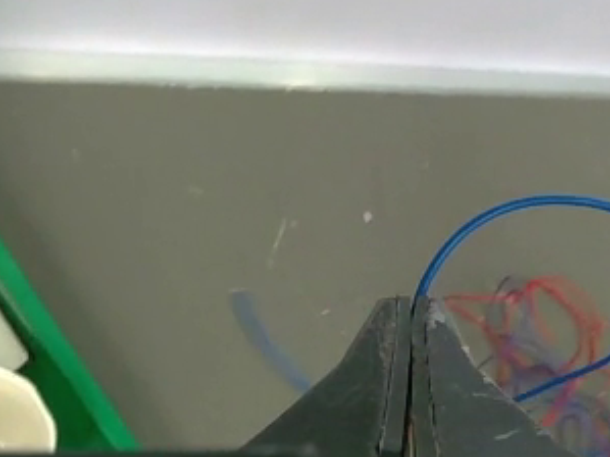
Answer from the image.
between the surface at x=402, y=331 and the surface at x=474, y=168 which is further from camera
The surface at x=474, y=168.

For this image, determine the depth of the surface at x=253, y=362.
571 millimeters.

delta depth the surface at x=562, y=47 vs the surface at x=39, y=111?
135 millimeters.

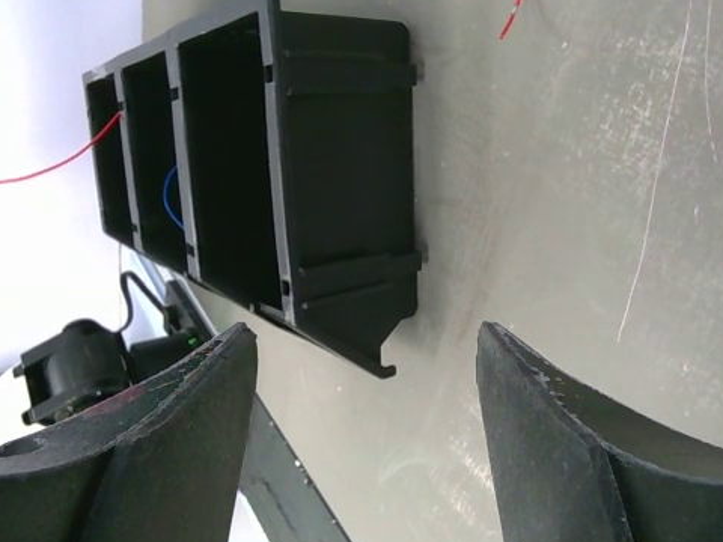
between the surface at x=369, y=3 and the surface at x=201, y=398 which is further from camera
The surface at x=369, y=3.

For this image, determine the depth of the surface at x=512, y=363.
113 millimeters.

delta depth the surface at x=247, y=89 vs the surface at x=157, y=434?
263 millimeters.

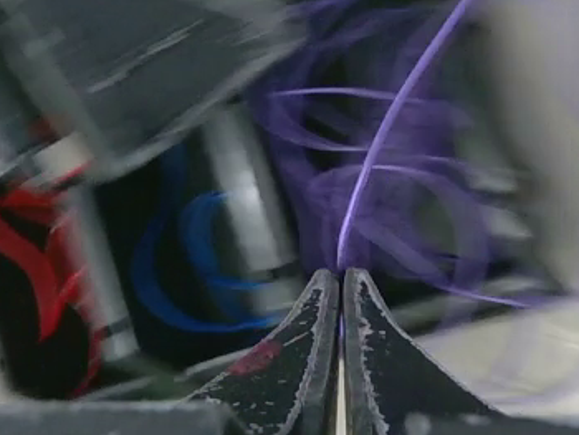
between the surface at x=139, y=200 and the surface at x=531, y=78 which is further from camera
The surface at x=139, y=200.

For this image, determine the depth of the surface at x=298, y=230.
315 millimeters.

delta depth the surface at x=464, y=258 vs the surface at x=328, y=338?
209 millimeters.

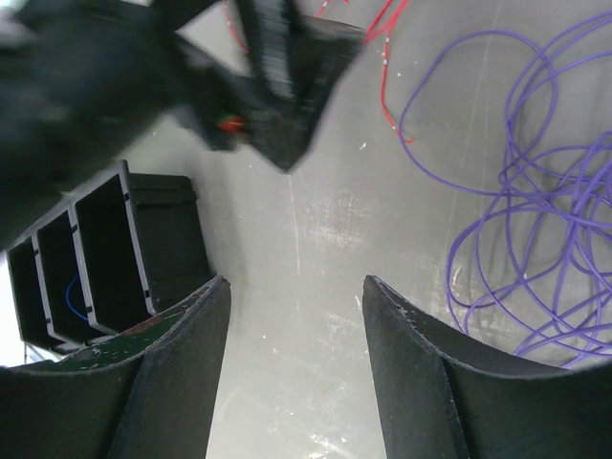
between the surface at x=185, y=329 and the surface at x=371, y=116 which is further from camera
The surface at x=371, y=116.

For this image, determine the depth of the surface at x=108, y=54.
124 millimeters.

